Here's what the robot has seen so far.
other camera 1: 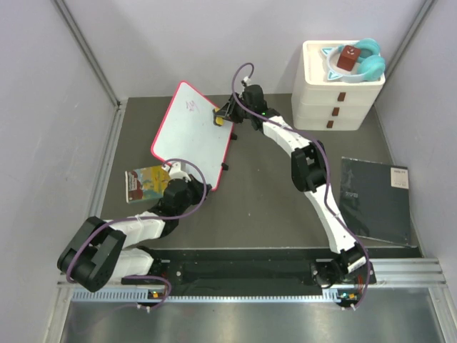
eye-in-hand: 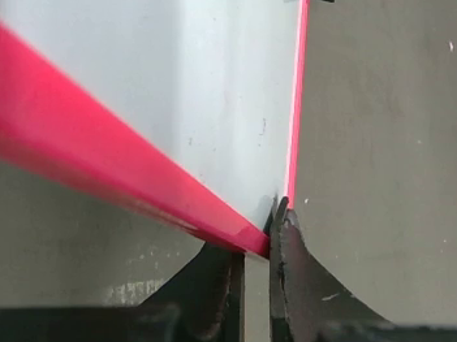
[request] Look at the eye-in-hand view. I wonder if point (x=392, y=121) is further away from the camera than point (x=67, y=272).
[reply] Yes
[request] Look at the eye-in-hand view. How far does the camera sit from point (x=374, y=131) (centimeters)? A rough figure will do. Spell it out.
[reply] Twenty-five centimetres
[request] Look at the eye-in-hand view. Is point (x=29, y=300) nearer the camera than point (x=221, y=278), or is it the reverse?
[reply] Point (x=221, y=278)
